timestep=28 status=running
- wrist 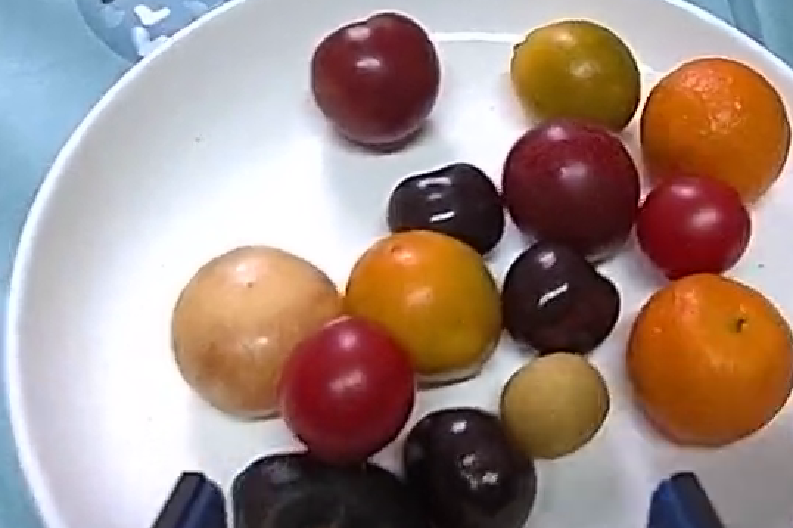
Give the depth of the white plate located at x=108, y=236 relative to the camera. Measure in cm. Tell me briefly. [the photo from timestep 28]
24.7 cm from the camera.
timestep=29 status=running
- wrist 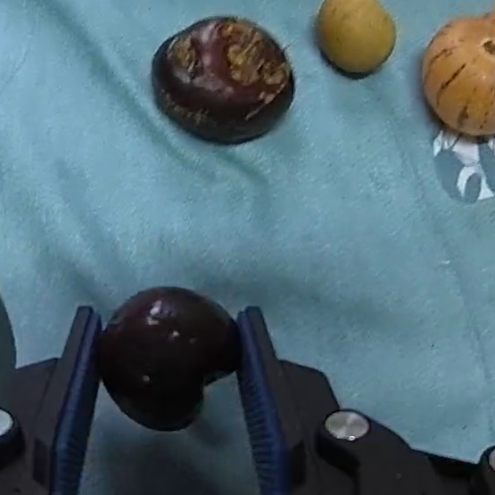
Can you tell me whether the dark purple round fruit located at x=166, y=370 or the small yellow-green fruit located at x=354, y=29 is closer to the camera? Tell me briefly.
The dark purple round fruit is closest.
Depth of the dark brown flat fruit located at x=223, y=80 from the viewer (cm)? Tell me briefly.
Depth: 15.6 cm.
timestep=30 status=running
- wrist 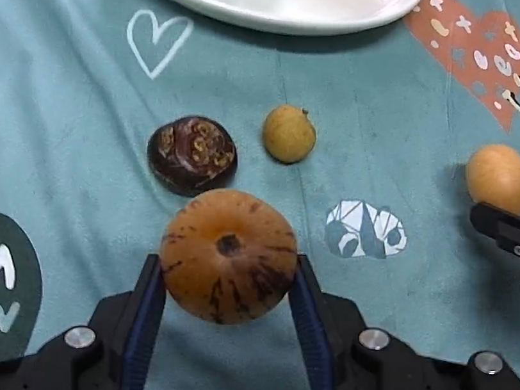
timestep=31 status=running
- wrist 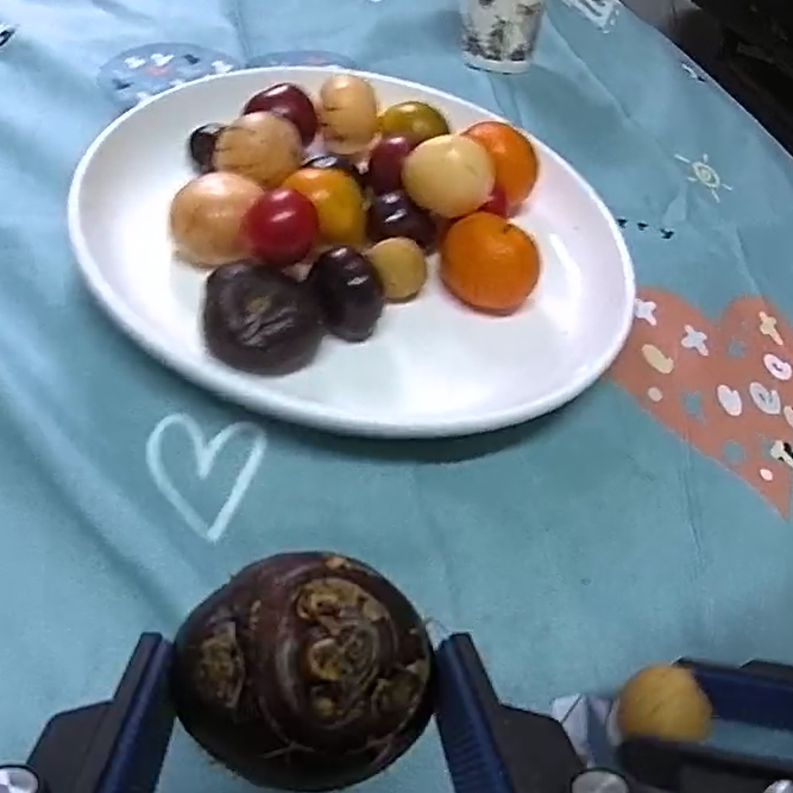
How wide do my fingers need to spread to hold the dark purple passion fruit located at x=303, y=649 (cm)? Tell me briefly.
Probably around 4.1 cm.
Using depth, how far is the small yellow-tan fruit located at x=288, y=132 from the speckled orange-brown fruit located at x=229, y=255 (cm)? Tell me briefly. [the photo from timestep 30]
Estimated: 10.1 cm.
